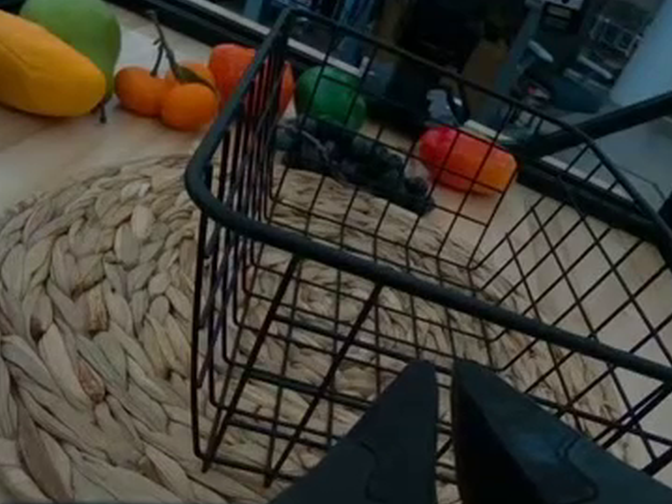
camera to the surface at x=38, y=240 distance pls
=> The depth is 328 mm.
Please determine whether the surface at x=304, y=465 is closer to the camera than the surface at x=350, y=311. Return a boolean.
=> true
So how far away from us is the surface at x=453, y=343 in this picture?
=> That's 385 mm.
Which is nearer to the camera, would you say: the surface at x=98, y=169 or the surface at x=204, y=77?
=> It looks like the surface at x=98, y=169 is nearer.
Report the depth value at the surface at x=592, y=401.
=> 390 mm from the camera.
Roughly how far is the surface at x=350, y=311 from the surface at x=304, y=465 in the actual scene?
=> Estimated: 124 mm.
